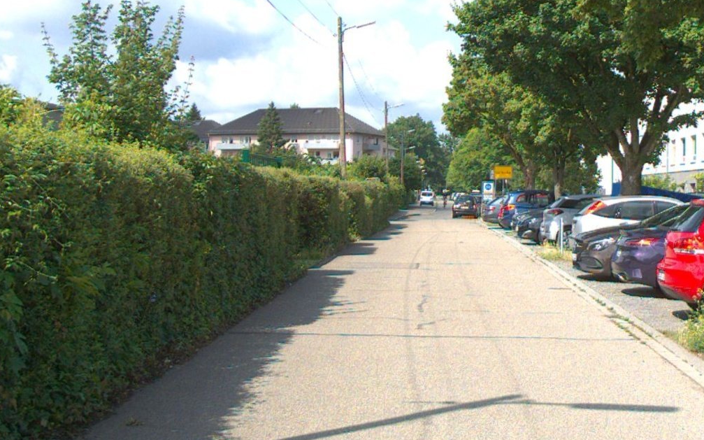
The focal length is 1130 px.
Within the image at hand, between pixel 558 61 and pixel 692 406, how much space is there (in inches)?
633

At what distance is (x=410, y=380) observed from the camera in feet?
30.2

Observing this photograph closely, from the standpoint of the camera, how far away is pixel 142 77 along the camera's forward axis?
43.1ft

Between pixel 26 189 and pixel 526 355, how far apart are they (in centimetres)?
564

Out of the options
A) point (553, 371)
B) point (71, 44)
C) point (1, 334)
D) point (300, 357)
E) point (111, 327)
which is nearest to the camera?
point (1, 334)

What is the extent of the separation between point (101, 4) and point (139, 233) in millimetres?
4348

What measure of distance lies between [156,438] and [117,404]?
1.22 metres

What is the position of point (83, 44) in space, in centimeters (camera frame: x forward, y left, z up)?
(1254, 289, 181)

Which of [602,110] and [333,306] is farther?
[602,110]

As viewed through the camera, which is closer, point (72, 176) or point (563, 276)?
point (72, 176)

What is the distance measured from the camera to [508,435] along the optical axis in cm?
715

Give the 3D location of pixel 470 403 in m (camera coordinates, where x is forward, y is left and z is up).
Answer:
(8.20, -0.86, -1.28)

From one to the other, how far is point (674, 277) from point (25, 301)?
873 cm

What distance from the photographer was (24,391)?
7.26 metres

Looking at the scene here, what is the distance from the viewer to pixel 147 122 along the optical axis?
12.6 meters

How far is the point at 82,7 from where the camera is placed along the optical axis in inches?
489

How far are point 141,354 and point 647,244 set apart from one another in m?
9.43

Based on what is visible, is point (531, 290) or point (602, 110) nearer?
point (531, 290)

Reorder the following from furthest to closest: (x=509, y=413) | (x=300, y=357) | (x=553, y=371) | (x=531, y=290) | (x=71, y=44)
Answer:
(x=531, y=290) > (x=71, y=44) > (x=300, y=357) > (x=553, y=371) > (x=509, y=413)

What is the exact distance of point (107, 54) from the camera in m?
12.6

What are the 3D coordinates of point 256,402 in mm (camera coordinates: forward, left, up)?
(8350, 682, -1264)

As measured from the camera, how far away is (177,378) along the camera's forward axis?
9346 millimetres

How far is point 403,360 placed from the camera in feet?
34.1
